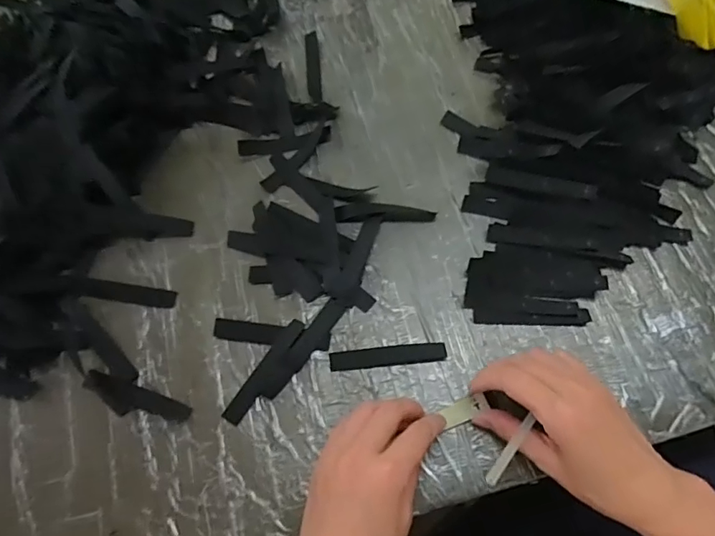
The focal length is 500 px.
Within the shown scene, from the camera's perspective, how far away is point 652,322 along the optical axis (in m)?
0.396

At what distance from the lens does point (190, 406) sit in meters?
0.396

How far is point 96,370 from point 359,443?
0.231 metres

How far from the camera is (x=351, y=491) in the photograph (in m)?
0.302

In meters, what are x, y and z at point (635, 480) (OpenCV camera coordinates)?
(0.169, 0.130, 0.302)

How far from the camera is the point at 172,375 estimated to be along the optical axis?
0.407 m

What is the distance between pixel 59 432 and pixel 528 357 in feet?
1.167

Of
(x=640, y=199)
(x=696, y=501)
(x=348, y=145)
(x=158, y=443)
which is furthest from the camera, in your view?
(x=348, y=145)

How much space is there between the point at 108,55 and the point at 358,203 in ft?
0.836

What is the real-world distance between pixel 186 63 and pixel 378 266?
295mm

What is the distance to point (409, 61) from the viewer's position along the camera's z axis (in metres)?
0.520

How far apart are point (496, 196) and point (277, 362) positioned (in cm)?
23.6

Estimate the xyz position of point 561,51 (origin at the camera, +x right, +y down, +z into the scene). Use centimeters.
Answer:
(19.7, -20.8, 47.8)

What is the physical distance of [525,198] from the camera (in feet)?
1.430

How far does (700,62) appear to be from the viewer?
1.522ft

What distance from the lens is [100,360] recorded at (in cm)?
41.3

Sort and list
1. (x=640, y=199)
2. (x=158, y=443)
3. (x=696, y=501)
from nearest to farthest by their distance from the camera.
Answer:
(x=696, y=501)
(x=158, y=443)
(x=640, y=199)

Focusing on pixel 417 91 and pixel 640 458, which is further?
pixel 417 91

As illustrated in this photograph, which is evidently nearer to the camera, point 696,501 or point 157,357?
point 696,501

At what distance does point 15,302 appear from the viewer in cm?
42.6

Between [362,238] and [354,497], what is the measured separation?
0.218m

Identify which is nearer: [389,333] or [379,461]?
[379,461]

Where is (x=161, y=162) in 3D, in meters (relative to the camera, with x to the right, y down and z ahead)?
(-0.186, -0.101, 0.488)
